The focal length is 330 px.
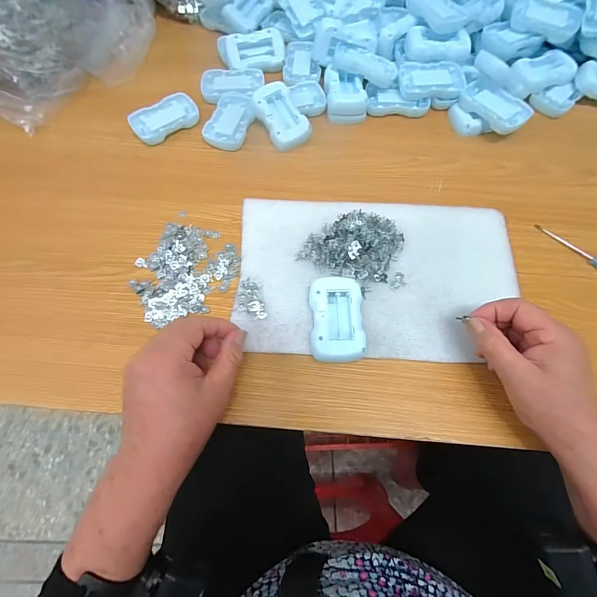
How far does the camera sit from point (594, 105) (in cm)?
47.2

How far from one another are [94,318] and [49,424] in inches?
37.16

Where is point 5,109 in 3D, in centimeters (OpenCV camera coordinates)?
(-39.7, -25.6, 44.2)

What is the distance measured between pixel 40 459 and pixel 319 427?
1114 millimetres

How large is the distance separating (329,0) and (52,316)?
1.920 feet

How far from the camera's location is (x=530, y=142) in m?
0.445

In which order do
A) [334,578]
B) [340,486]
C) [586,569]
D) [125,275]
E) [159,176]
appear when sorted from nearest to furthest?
1. [586,569]
2. [334,578]
3. [125,275]
4. [159,176]
5. [340,486]

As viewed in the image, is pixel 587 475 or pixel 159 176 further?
pixel 159 176

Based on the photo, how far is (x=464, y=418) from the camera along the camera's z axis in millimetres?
310

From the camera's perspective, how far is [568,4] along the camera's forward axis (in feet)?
1.496

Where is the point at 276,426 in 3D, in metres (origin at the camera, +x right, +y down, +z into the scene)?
(-0.021, 0.120, 0.306)

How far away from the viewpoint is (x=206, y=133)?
16.99 inches

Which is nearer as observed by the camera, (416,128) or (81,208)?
(81,208)

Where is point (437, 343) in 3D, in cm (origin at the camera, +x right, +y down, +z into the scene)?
(14.1, 4.6, 33.1)

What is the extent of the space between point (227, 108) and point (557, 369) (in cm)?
47.7

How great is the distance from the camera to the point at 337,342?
310 millimetres

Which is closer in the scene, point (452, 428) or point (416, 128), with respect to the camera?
point (452, 428)

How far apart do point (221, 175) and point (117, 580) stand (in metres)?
0.403

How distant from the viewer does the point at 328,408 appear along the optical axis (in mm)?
313

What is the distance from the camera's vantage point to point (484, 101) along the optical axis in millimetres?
436

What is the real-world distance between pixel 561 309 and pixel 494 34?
1.326 ft

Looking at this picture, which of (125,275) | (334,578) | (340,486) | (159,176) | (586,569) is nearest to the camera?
(586,569)

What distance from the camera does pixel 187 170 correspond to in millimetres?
424
